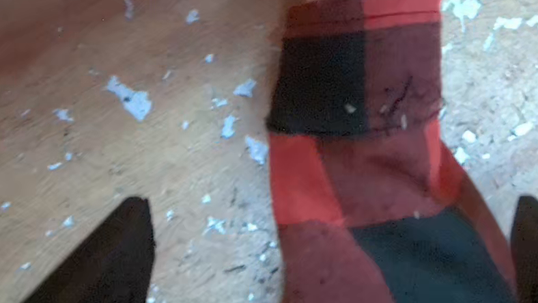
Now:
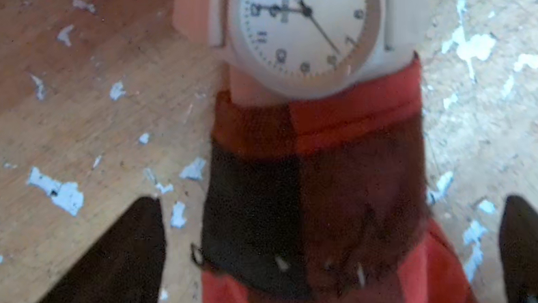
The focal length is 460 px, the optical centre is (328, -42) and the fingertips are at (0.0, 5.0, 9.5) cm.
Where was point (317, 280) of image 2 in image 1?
[373, 122]
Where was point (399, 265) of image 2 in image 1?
[426, 125]
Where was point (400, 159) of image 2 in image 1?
[431, 46]
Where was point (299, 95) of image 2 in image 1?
out of view
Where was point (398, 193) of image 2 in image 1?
[429, 69]
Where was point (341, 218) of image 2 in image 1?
[392, 78]
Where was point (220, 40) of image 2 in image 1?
out of view
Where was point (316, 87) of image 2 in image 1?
out of view
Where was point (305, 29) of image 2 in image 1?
out of view
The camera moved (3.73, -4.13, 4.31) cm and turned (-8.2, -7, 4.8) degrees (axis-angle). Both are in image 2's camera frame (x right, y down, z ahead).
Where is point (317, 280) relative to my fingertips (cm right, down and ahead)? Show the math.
In image 1: (373, 122)
Lens distortion: small
Corrected for the turn = (373, 122) rotated by (8.2, 7, -4.8) degrees = (439, 47)
Parallax in y = 47 - 280 = -233 px
Pixels from centre = 47 - (-42) = 89 px
Depth = (focal length · move down - pixels from centre · move ahead) / parallax = (460 · (-4.13) - 89 · 4.31) / (-233) = (-1899.8 - 383.59) / (-233) = -2283.39 / (-233) = 9.8 cm
Right of the camera ≈ -0.2 cm
Down from the camera ≈ 6.4 cm
Offset = (right, down, depth) - fingertips = (-0.2, 6.4, 9.8) - (0.0, 5.0, 9.5) = (-0.2, 1.4, 0.3) cm
Between the fingers? maybe
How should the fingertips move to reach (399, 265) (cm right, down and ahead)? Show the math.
In image 1: (426, 125)
Lens distortion: small
Corrected for the turn = (426, 125) rotated by (8.2, 7, -4.8) degrees = (493, 47)
Parallax in y = 47 - 265 = -218 px
Pixels from centre = 47 - (-42) = 89 px
Depth = (focal length · move down - pixels from centre · move ahead) / parallax = (460 · (-4.13) - 89 · 4.31) / (-218) = (-1899.8 - 383.59) / (-218) = -2283.39 / (-218) = 10.5 cm
Right of the camera ≈ 1.6 cm
Down from the camera ≈ 6.6 cm
Offset = (right, down, depth) - fingertips = (1.6, 6.6, 10.5) - (0.0, 5.0, 9.5) = (1.6, 1.6, 1.0) cm
Between the fingers? maybe
